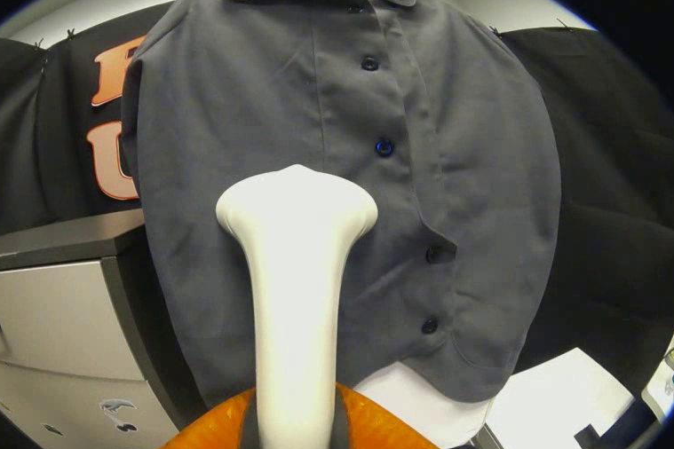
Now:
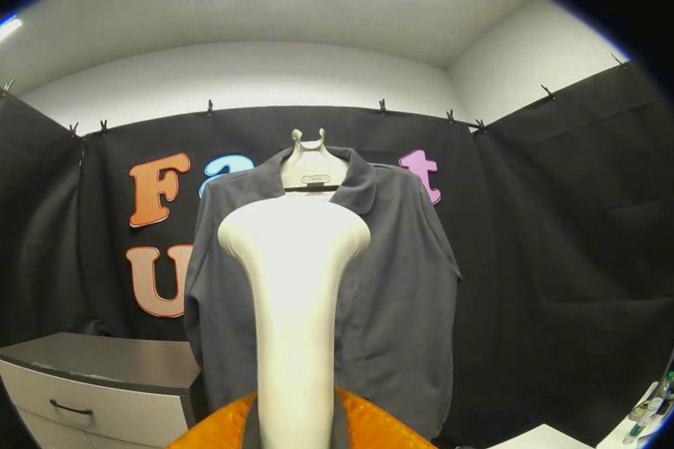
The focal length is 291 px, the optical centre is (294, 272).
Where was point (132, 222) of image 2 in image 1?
[94, 101]
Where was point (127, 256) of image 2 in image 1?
[88, 138]
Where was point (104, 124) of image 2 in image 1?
[71, 32]
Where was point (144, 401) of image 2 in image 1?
[50, 283]
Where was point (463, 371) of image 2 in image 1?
hidden
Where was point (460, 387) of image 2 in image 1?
hidden
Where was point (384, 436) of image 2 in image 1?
on the gripper
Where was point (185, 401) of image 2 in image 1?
[108, 268]
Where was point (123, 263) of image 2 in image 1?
[85, 147]
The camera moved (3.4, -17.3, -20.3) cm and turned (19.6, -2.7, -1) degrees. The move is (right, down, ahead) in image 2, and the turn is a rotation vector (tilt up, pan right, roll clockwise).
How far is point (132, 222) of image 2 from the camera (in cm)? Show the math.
In image 1: (94, 101)
Lens distortion: too large to triangulate
Depth by eye: about 110.0 cm
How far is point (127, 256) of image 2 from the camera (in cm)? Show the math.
In image 1: (88, 138)
Lens distortion: too large to triangulate
Depth by eye: about 110.2 cm
